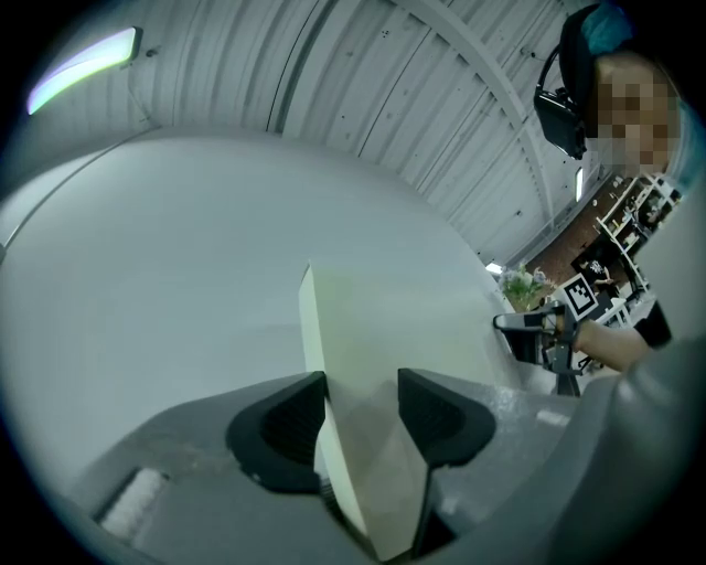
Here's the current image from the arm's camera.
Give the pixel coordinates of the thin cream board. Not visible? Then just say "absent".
[385, 331]
